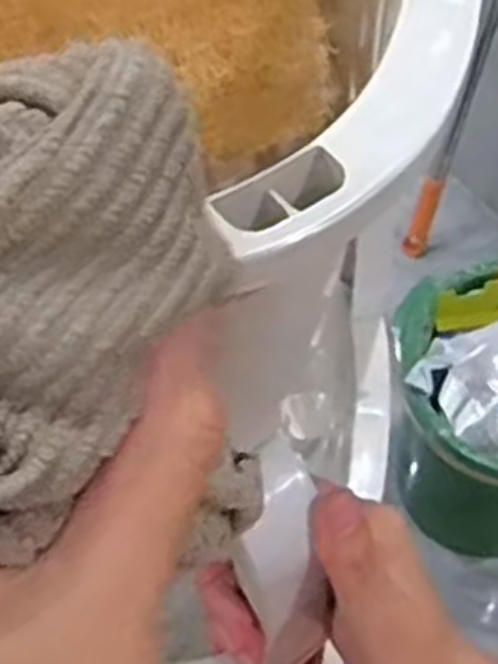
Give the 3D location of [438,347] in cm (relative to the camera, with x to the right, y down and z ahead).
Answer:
(20.8, 1.7, 103.3)

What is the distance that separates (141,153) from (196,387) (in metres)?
0.038

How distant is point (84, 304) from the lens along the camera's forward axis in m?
0.136

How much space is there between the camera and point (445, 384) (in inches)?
38.47

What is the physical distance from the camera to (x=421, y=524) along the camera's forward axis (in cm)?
113.7

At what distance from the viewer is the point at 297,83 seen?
0.304m

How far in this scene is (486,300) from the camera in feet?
3.360

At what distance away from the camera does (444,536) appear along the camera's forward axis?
113.2 cm

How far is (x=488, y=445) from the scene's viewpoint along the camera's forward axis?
3.062 ft

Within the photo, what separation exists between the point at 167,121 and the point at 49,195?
0.023 metres

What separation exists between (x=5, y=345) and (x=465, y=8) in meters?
0.133

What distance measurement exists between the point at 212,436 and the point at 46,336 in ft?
0.117

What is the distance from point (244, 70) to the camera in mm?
295

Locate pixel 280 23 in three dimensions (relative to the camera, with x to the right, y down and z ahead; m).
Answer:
(0.010, -0.095, 0.296)

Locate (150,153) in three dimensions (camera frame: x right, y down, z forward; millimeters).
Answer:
(-14, -26, 142)

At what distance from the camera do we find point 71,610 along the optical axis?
0.149 m
